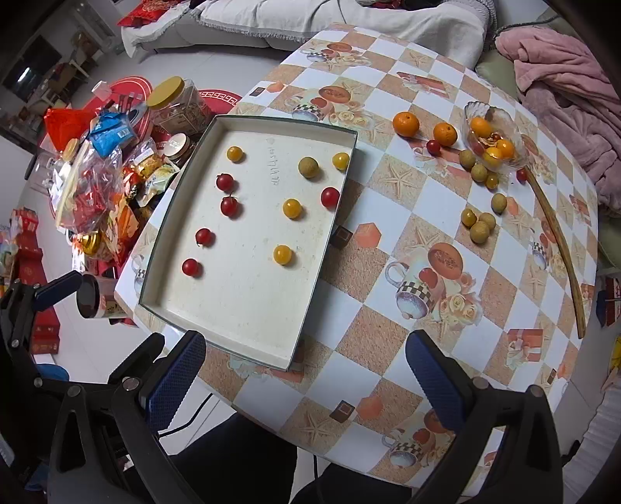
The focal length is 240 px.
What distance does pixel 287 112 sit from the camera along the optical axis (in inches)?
12.30

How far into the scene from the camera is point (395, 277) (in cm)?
26.0

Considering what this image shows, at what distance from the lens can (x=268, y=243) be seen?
277 mm

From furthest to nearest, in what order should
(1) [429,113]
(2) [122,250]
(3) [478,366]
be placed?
(2) [122,250] > (1) [429,113] > (3) [478,366]

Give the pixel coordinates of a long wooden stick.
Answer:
(559,240)

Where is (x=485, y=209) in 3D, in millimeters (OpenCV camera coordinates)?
(253, -77, 256)

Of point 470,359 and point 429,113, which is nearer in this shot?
point 470,359

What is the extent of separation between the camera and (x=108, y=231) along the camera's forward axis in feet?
1.439

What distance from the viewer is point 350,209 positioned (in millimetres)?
278

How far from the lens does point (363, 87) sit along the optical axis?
1.005 feet

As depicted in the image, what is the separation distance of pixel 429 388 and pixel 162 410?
10.6 cm

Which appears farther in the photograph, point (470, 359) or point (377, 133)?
point (377, 133)

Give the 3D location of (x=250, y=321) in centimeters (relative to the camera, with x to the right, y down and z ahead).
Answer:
(-6.3, 6.6, 26.6)

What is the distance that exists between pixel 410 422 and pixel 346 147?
0.365m

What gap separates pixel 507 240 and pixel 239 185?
38.1cm

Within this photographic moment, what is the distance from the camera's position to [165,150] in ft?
1.564

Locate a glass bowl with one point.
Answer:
[516, 155]

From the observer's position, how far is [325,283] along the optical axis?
268mm

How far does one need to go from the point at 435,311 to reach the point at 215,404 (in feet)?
3.023
